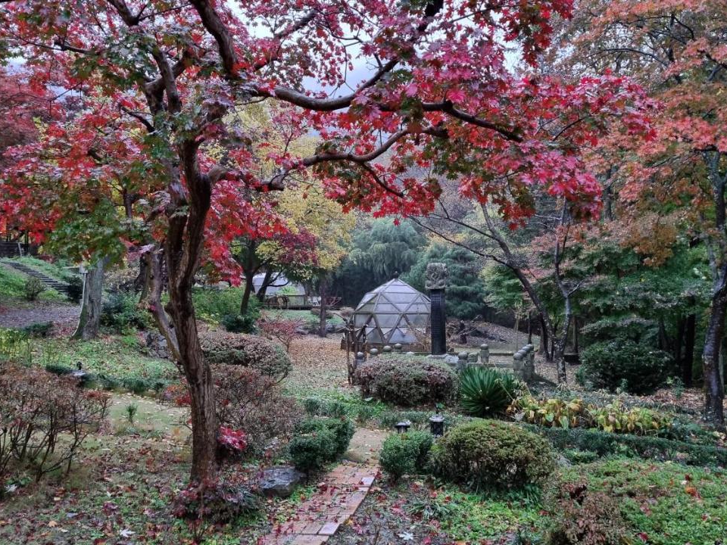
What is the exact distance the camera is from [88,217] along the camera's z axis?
4.98m

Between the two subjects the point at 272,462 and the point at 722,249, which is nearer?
the point at 272,462

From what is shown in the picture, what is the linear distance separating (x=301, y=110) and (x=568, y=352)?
14321 mm

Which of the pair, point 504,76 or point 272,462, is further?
point 272,462

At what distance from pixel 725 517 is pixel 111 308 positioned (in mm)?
14623

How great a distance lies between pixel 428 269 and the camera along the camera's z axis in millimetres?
16601

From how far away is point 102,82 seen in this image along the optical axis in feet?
18.0

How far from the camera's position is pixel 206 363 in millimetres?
4573

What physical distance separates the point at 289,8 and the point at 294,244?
14.6 metres

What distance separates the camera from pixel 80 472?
5154 millimetres

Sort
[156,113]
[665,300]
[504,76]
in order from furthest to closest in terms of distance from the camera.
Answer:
[665,300] > [156,113] > [504,76]

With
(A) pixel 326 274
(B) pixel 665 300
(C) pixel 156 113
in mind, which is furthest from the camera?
(A) pixel 326 274

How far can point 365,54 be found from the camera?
4.50 m

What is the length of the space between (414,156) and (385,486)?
3115 mm

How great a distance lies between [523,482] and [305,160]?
353cm

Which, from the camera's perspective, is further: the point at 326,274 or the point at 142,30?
the point at 326,274

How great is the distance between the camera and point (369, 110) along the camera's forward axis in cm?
372

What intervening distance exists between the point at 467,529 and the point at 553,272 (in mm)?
10165

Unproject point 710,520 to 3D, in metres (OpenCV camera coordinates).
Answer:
(2.09, 1.49, 3.28)

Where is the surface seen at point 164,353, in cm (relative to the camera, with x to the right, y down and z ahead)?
(-470, 192, 1379)

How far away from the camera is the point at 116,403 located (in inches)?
336

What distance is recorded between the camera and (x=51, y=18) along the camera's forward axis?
14.0ft

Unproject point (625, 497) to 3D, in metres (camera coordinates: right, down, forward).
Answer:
(1.73, 1.49, 3.64)
